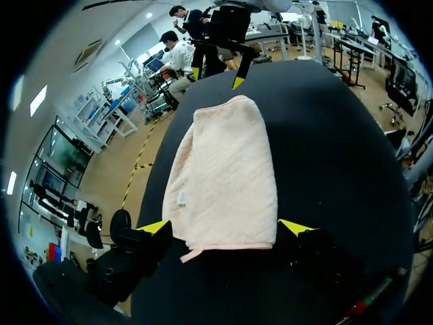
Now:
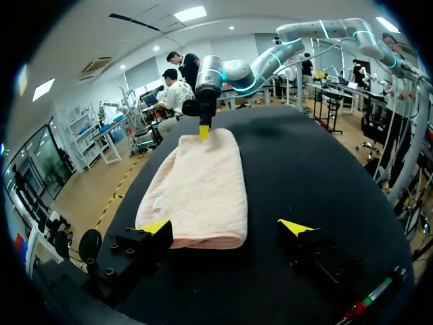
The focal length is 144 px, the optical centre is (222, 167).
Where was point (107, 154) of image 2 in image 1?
[121, 126]
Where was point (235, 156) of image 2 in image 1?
[261, 136]
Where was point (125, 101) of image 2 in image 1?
[129, 72]
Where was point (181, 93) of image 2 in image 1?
[187, 52]
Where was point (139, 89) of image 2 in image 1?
[141, 56]
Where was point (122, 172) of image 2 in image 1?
[140, 141]
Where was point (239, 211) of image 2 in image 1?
[270, 214]
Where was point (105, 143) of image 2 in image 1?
[117, 117]
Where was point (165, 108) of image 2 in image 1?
[173, 70]
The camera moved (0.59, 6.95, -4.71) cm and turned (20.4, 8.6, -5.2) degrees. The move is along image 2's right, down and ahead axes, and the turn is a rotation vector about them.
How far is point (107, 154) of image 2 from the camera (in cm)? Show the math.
In image 1: (121, 126)
Lens distortion: too large to triangulate
Estimated depth ≈ 283.6 cm
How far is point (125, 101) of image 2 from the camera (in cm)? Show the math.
In image 1: (129, 72)
Lens distortion: too large to triangulate
Estimated depth ≈ 210.8 cm
